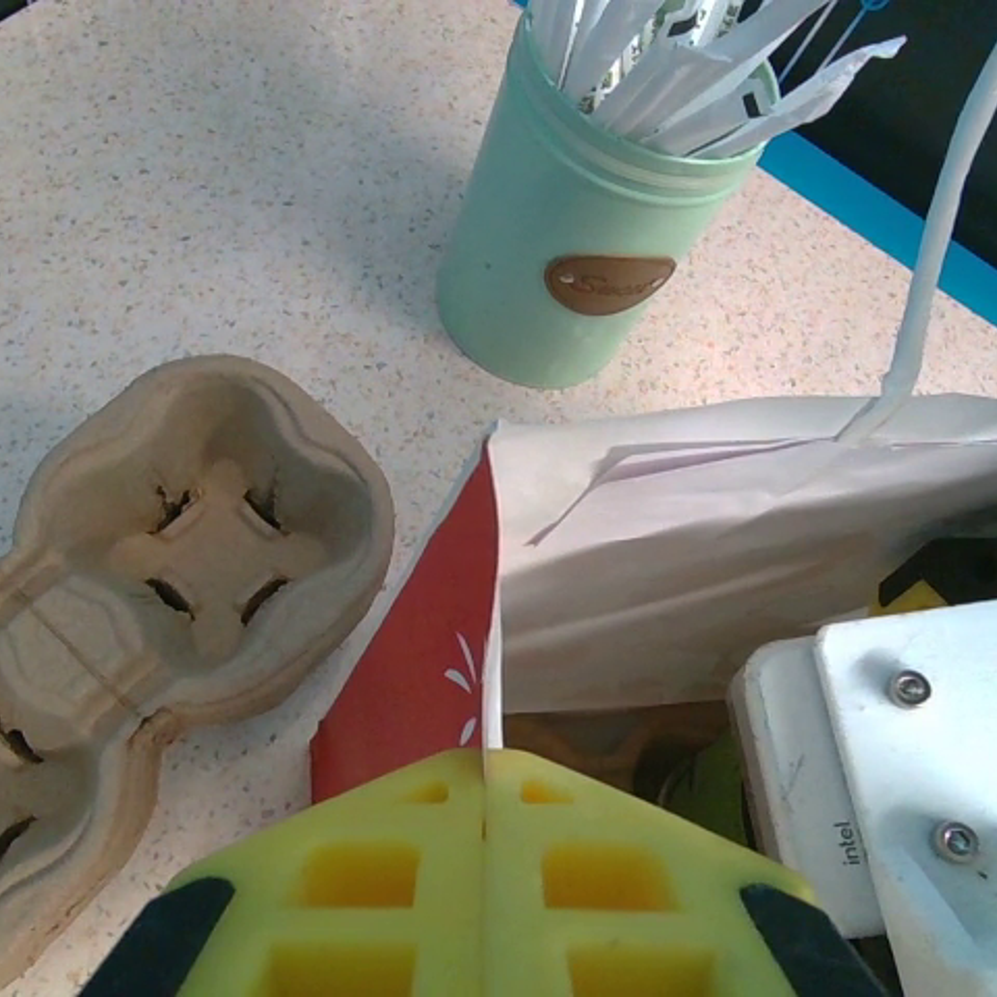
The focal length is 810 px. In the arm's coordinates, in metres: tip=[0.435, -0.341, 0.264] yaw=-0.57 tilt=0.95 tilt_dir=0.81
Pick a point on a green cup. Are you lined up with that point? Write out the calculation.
Green cup: at (578, 223)
Spot straight below the gripper: (320, 859)
Offset right in the image ≈ 0.070 m
Offset up in the image ≈ 0.225 m
Image right, in the arm's axes = (cos(yaw), sin(yaw)) = (cos(-0.57), sin(-0.57)) = (0.842, -0.540)
Image up, in the arm's axes = (-sin(yaw), cos(yaw)) = (0.540, 0.842)
Move = offset right * image right + offset up * image up = 0.070 * (0.842, -0.540) + 0.225 * (0.540, 0.842) = (0.180, 0.152) m
Target = tip + move = (0.435, -0.341) + (0.180, 0.152) = (0.615, -0.189) m
Length of the move = sqrt(0.180^2 + 0.152^2) = 0.236 m
Lined up (within 0.02 m)? 0.236 >= 0.02, so no
